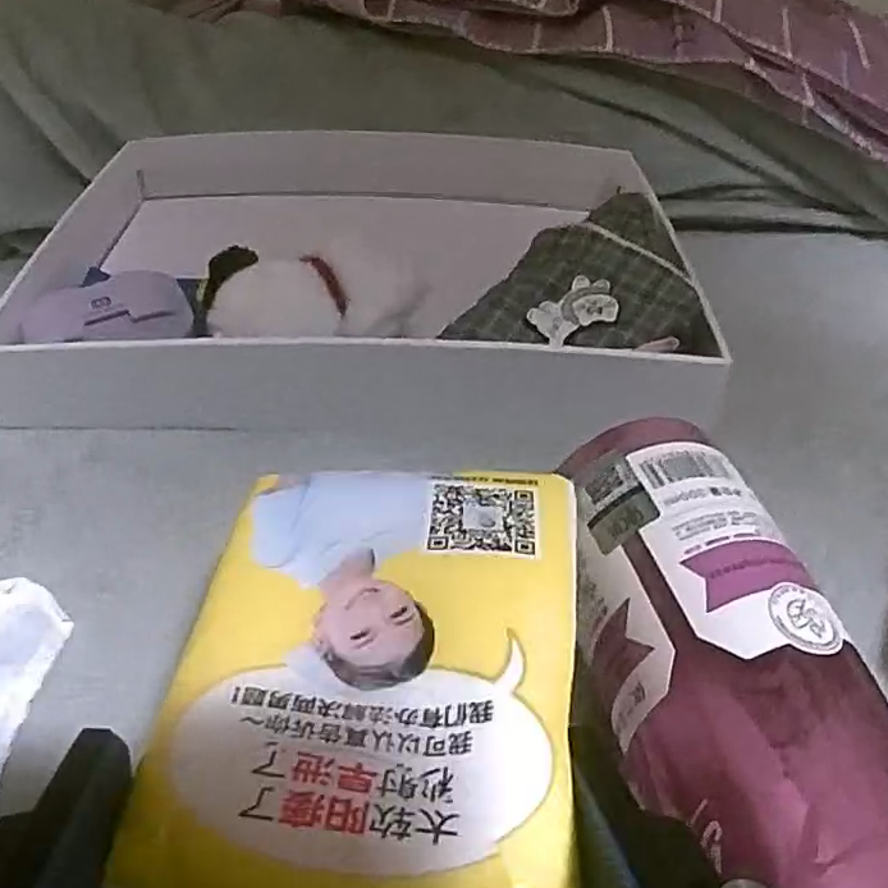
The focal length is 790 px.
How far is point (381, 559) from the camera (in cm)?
14.0
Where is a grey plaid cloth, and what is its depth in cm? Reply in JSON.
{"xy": [612, 266], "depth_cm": 24.6}
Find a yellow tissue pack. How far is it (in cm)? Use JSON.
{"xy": [379, 712], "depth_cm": 11.4}
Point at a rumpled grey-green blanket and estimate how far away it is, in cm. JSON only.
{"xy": [35, 85], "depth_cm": 37.6}
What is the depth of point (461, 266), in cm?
33.9
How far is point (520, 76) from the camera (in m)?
0.353
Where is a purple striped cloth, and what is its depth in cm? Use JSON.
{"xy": [787, 46], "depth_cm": 32.1}
